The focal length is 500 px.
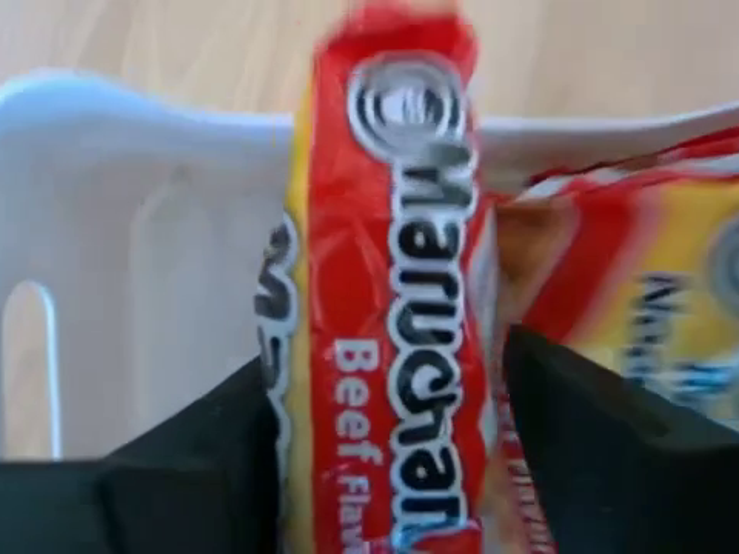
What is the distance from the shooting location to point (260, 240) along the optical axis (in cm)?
16.9

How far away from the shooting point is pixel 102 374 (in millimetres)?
163

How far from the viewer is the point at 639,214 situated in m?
0.107

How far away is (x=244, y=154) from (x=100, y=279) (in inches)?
2.48

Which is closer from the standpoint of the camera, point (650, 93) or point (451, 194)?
point (451, 194)

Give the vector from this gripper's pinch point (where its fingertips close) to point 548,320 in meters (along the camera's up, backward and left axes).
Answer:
(0.009, -0.009, -0.036)

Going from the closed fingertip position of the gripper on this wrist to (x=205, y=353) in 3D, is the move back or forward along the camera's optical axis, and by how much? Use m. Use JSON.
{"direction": "forward", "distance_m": 0.058}

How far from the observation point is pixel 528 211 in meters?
0.126

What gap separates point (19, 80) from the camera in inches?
6.16

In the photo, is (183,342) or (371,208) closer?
(371,208)

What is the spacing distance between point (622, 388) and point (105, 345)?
152mm

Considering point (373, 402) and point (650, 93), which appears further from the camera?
point (650, 93)

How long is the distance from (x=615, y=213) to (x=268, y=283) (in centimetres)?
7.9

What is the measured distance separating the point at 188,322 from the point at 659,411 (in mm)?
139

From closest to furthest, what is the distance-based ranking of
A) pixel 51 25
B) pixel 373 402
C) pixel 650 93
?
pixel 373 402 < pixel 51 25 < pixel 650 93

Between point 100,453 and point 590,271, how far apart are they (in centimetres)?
16.0

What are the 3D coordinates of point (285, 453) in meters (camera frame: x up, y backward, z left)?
(-0.026, -0.073, 0.012)

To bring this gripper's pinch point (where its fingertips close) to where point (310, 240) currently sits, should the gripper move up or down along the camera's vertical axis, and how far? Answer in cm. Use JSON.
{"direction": "up", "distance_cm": 2.4}

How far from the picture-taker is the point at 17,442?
0.523ft

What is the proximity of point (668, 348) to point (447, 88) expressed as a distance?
68mm

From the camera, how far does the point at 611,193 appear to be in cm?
11.2

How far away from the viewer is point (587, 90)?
18.8cm

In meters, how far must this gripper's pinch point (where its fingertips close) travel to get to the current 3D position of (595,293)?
0.047

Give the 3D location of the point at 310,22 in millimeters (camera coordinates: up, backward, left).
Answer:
(88, -171, 21)

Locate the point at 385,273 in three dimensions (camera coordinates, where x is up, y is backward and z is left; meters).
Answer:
(0.001, -0.070, -0.002)

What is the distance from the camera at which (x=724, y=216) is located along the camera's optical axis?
0.096m

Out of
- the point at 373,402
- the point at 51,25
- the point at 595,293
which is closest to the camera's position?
the point at 373,402
